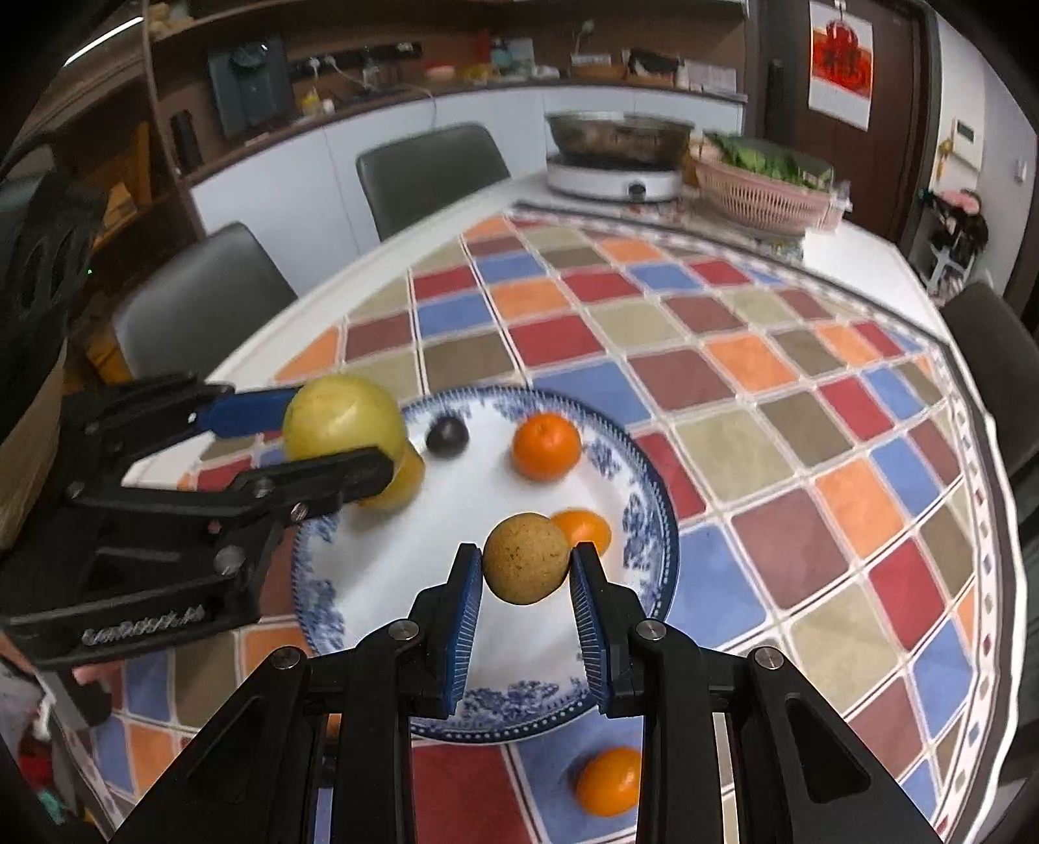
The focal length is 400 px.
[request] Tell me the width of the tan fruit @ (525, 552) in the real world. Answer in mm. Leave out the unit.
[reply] 28
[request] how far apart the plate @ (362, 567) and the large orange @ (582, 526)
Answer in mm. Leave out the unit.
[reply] 125
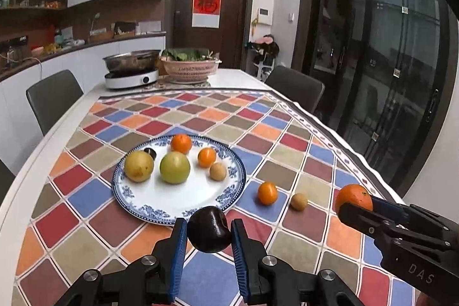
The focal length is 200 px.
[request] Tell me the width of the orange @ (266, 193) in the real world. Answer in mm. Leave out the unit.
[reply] 29
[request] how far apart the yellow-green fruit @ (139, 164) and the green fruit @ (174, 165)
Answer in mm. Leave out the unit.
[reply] 54
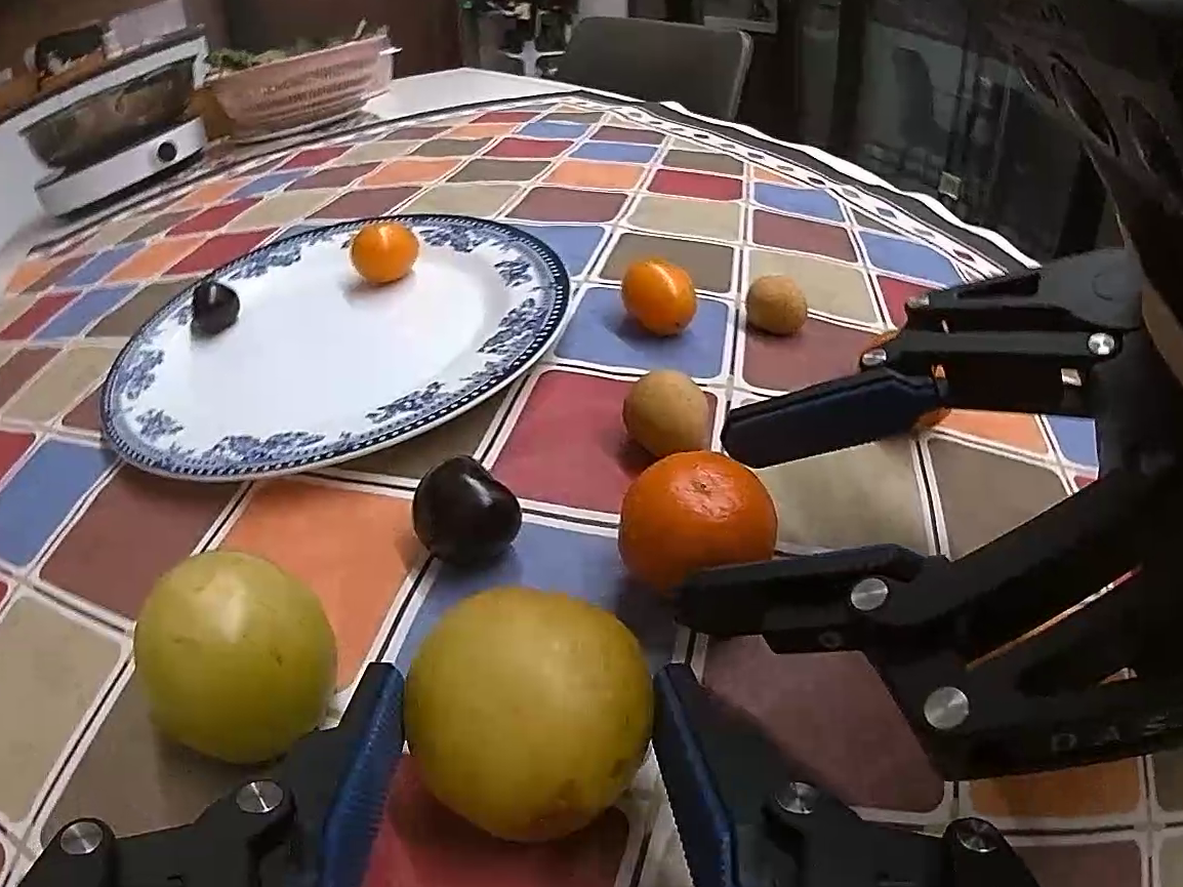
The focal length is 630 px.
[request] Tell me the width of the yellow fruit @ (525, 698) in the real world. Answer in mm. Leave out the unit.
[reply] 45
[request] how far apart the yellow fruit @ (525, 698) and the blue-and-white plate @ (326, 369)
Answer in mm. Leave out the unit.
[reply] 187
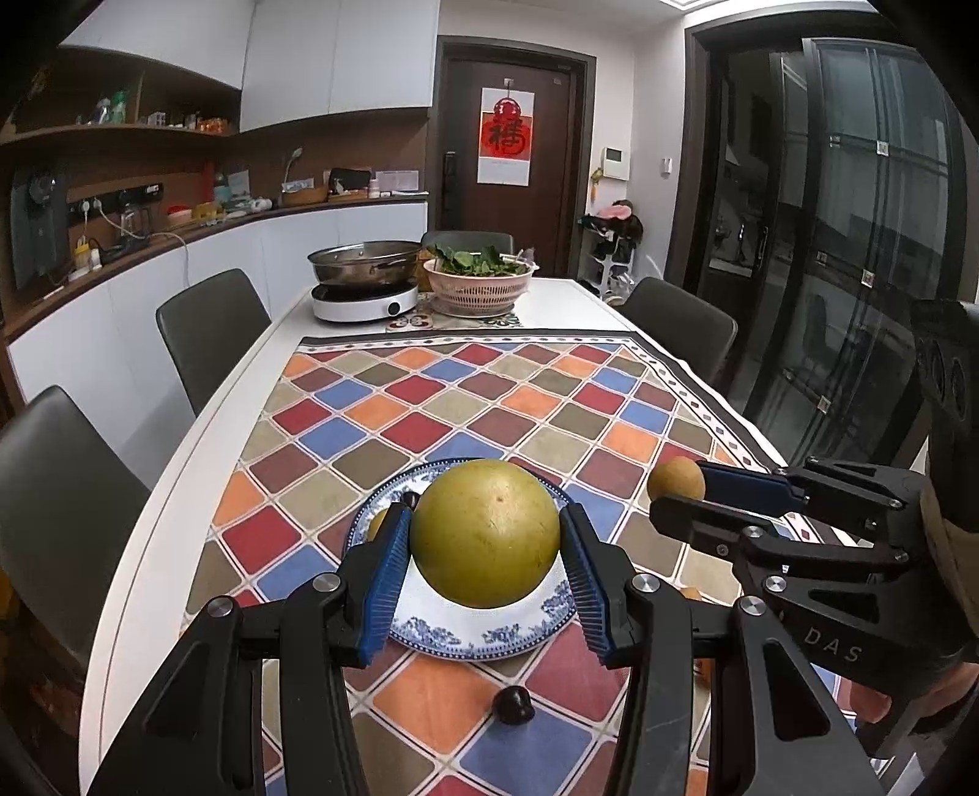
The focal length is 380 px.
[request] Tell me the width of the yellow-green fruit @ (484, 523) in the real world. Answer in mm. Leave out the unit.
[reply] 43
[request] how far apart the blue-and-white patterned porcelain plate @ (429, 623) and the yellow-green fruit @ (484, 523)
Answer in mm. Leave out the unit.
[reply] 205
